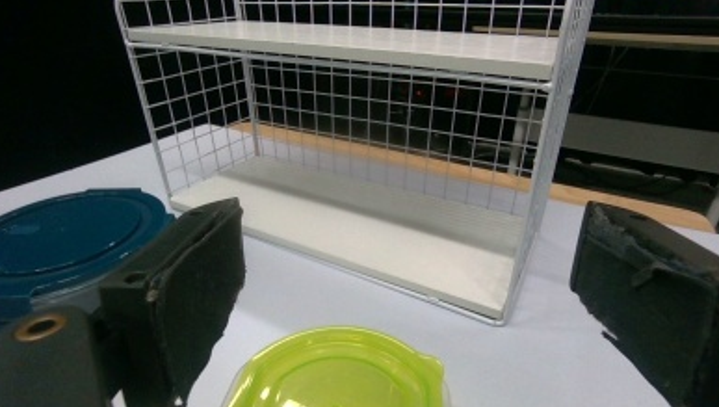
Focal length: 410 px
point (630, 331) range from camera:
73 mm
point (184, 288) range from camera:
71 mm
point (628, 233) range from camera:
74 mm
point (69, 341) range from camera:
55 mm
point (216, 367) range from camera:
286 mm
point (117, 168) range from camera:
594 mm
camera depth of point (558, 342):
298 mm
